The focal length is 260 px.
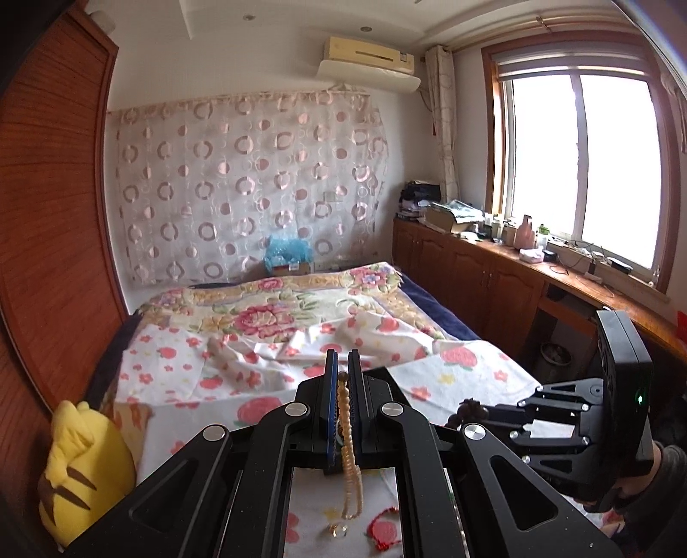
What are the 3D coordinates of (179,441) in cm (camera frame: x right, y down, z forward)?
(-23.8, 21.7, 28.5)

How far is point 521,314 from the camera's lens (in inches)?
48.51

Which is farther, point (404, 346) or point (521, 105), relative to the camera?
point (521, 105)

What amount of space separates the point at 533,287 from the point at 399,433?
145.8cm

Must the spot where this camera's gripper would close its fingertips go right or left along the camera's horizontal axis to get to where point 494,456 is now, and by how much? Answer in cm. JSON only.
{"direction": "right", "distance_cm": 4.2}

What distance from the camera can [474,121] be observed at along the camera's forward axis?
1.637 m

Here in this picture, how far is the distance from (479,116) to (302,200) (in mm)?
1636

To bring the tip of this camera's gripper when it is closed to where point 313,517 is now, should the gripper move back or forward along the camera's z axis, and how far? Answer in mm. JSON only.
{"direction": "forward", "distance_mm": 84}

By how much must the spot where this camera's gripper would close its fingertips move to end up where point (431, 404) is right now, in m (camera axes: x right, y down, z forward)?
(0.141, 0.145, 0.248)

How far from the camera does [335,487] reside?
0.255m

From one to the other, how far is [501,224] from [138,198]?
2722 millimetres

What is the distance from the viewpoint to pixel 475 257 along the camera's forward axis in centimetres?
151.8

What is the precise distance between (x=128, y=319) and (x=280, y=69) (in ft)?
6.679

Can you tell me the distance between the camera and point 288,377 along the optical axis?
71.3 centimetres

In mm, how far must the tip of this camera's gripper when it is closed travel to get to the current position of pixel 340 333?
918

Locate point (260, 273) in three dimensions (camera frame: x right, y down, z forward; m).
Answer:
(-0.681, -0.155, 2.108)

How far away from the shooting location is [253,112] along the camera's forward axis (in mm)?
1570

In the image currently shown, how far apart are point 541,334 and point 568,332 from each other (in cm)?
22.7

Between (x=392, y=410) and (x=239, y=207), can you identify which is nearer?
(x=392, y=410)

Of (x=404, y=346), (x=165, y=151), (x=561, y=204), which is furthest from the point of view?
(x=165, y=151)

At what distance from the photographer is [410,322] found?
3.673ft

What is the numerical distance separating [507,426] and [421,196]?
7.187 ft

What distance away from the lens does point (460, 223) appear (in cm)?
168.2

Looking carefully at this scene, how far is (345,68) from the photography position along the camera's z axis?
148.8 cm

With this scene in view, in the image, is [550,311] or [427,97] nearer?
[550,311]

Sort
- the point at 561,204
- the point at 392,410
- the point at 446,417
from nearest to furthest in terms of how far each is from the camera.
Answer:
the point at 392,410
the point at 446,417
the point at 561,204

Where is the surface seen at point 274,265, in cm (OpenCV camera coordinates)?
(-53.0, -20.1, 198.5)
